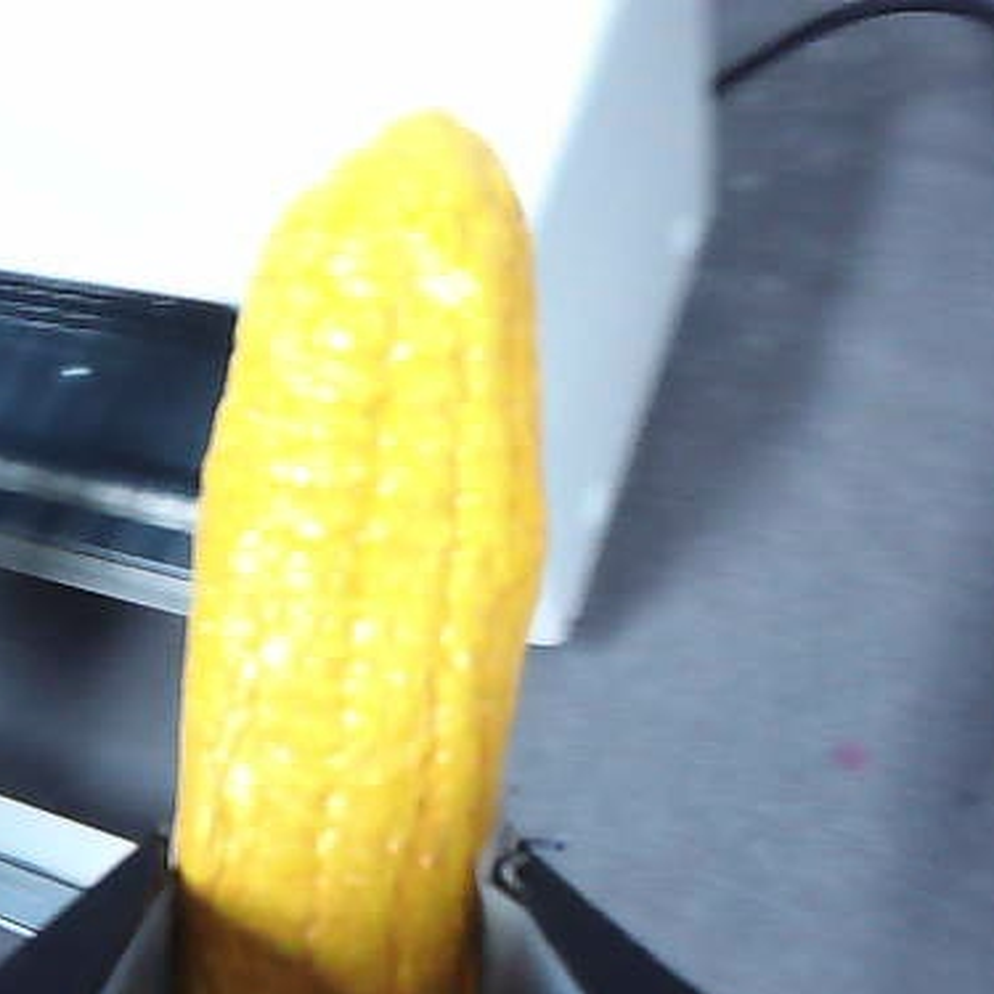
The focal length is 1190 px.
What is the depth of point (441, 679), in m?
0.109
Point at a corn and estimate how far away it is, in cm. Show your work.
Location: (367, 587)
Opposite edges: (184, 682), (512, 711)
Apparent size = √((512 − 184)² + (711 − 682)²) = 329 px
Real size ≈ 3.1 cm
Distance = focal length × real size ÷ apparent size = 1190 × 3.1 ÷ 329 = 11.2 cm
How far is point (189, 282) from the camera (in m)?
0.305
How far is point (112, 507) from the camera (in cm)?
50.5
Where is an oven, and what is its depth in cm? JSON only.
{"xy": [263, 160], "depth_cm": 31.6}
